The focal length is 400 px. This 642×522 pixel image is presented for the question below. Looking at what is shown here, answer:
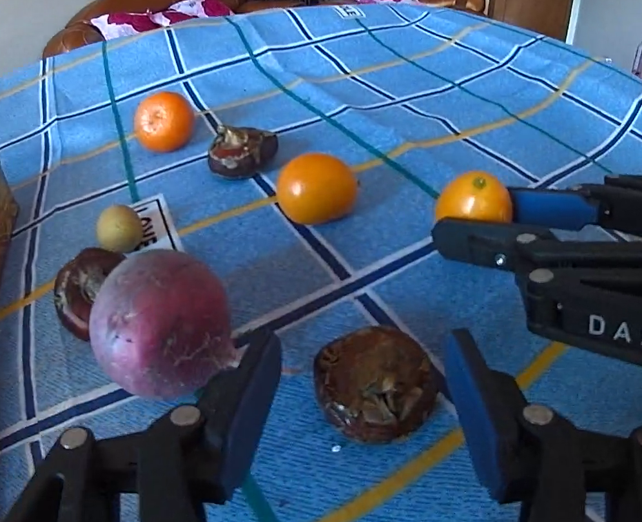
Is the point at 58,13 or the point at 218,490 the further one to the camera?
the point at 58,13

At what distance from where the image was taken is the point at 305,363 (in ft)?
0.474

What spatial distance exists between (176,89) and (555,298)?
1.237 feet

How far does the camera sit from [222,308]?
0.423 feet

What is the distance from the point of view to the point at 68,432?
0.073 metres

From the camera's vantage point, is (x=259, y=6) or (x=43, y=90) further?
(x=259, y=6)

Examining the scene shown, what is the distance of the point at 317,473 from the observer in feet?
0.373

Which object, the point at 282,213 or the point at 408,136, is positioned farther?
the point at 408,136

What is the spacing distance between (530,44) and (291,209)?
1.241 feet

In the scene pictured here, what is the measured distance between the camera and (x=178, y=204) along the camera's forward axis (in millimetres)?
222

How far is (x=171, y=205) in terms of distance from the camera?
221 mm

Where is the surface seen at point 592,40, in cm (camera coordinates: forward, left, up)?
(281.4, -269.4, 222.8)

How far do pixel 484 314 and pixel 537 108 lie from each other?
0.263m

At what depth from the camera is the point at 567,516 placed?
0.137 feet

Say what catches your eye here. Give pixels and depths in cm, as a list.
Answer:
- brown wrinkled fruit [378,383]: 11.3 cm
- big purple-red round fruit [162,325]: 10.9 cm

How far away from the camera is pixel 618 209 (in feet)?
0.444

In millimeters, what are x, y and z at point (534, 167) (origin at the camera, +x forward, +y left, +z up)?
(244, -150, 66)

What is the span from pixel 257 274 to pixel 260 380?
82 mm
